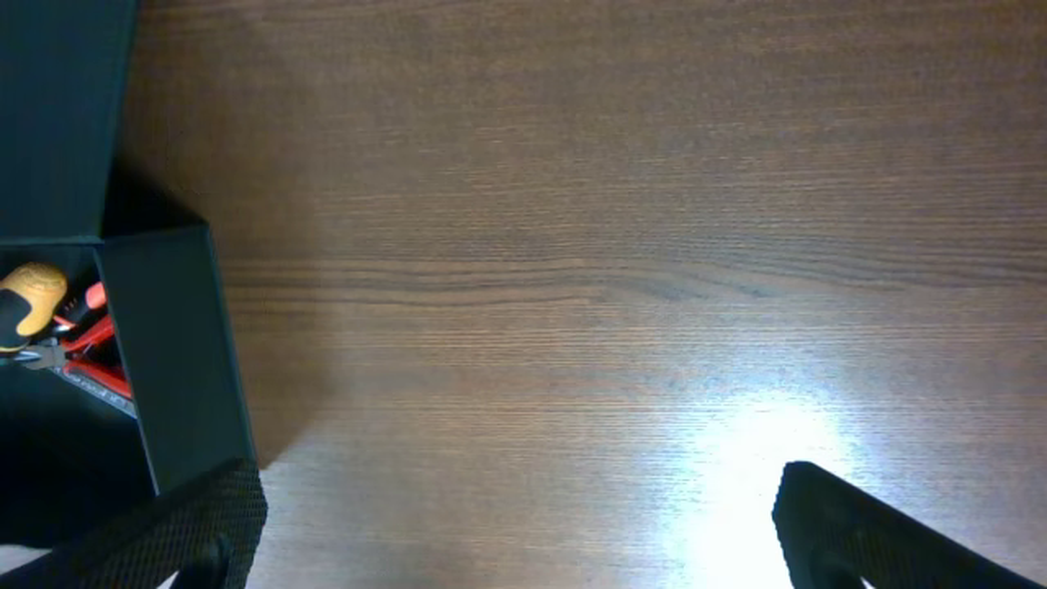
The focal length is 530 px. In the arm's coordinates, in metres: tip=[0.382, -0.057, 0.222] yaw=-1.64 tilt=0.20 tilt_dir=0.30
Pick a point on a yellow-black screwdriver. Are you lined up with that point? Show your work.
Yellow-black screwdriver: at (35, 285)
Going straight down, the gripper lands at: (549, 257)
Offset right in the image ≈ -0.314 m
Offset up in the image ≈ -0.019 m
Image right, in the arm's axes = (cos(yaw), sin(yaw)) = (cos(-1.64), sin(-1.64)) = (-0.069, -0.998)
Image up, in the arm's axes = (-sin(yaw), cos(yaw)) = (0.998, -0.069)
Move = offset right * image right + offset up * image up = -0.314 * (-0.069, -0.998) + (-0.019) * (0.998, -0.069) = (0.003, 0.315) m
Target = tip + move = (0.382, -0.057) + (0.003, 0.315) = (0.385, 0.258) m
Length of the move = sqrt(0.003^2 + 0.315^2) = 0.315 m
Lined up (within 0.02 m)? 0.315 >= 0.02, so no
